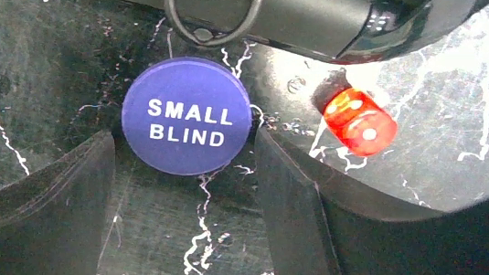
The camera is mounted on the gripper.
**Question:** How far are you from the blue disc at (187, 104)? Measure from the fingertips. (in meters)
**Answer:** 0.022

